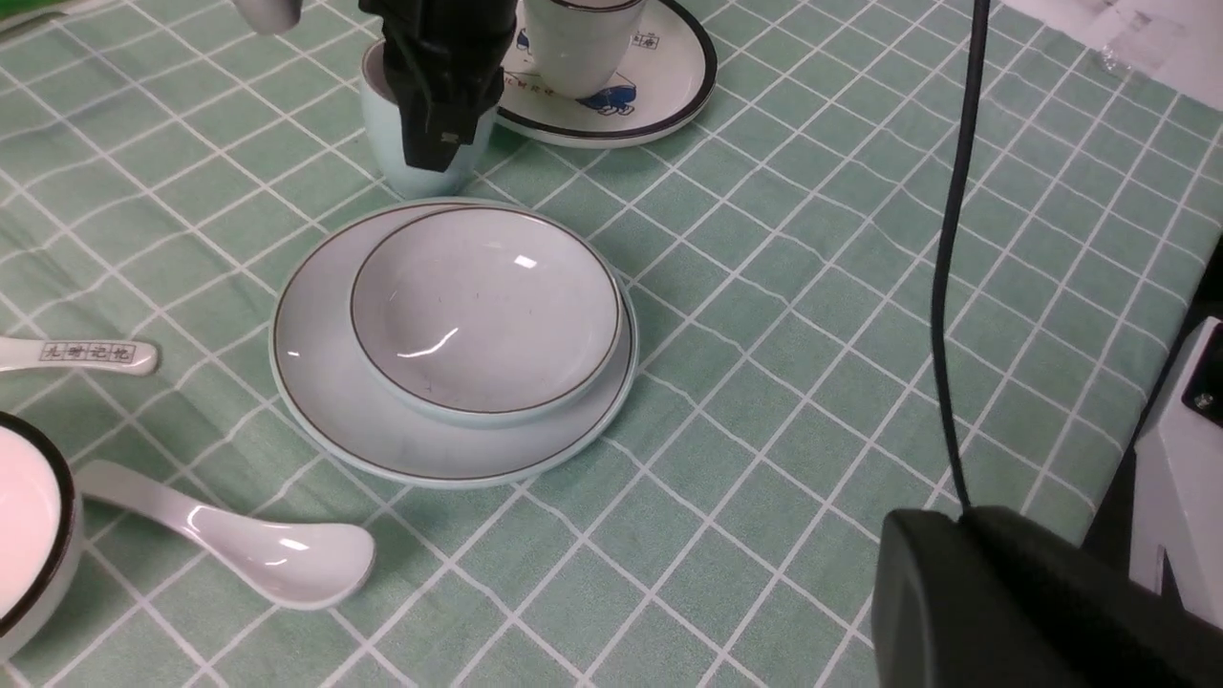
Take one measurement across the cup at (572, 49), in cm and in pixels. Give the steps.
Real size ≈ 6.2 cm
Edge pixels: (529, 49), (626, 49)
Size in the image = 626 − 529 = 97 px
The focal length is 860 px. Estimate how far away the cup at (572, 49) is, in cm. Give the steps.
Depth = focal length × real size / size in the image = 860 × 6.2 / 97 = 55.0 cm
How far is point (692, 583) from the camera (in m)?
0.392
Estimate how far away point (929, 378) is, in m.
0.483
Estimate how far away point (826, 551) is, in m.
0.412
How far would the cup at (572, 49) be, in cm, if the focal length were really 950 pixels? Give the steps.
Depth = focal length × real size / size in the image = 950 × 6.2 / 97 = 60.7 cm
